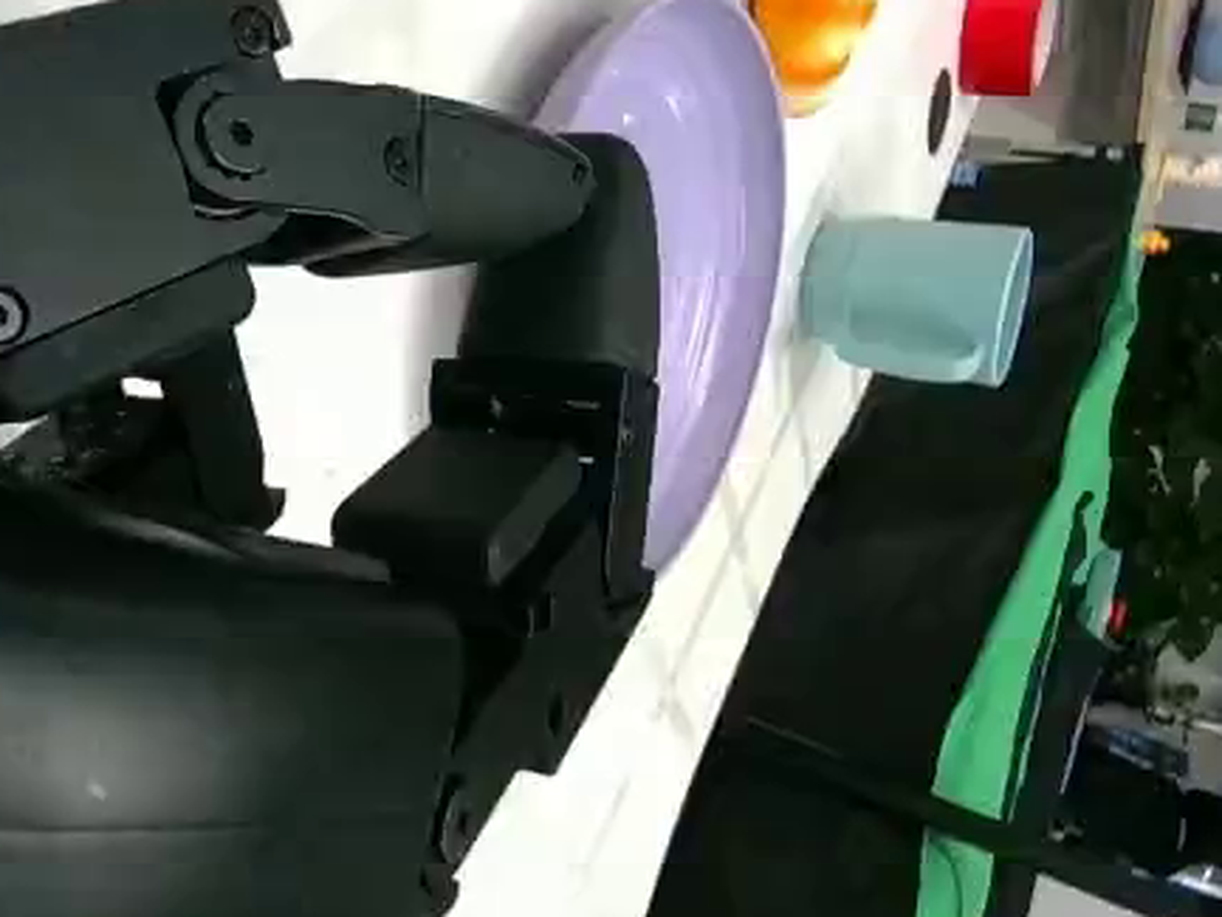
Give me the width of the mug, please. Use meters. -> approximately 0.104 m
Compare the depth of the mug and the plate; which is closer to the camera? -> the plate
